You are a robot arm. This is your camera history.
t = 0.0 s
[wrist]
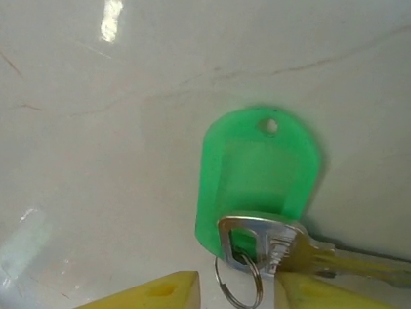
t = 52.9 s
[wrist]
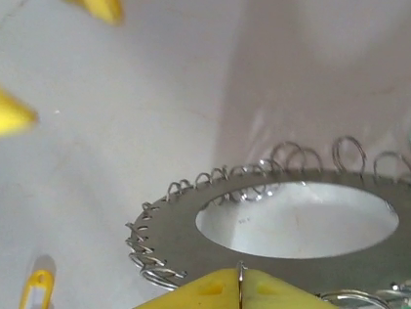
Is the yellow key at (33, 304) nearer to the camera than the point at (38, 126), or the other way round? The yellow key at (33, 304)
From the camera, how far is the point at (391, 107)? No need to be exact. 22 cm
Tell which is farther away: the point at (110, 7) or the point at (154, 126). The point at (154, 126)
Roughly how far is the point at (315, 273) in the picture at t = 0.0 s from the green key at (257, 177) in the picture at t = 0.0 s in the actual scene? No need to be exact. 3 cm
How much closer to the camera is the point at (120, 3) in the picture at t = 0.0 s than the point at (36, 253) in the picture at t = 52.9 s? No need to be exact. 23 cm
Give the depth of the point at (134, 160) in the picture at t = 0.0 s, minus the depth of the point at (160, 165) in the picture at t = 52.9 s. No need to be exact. -18 cm
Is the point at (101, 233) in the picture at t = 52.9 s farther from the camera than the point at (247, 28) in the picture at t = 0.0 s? Yes
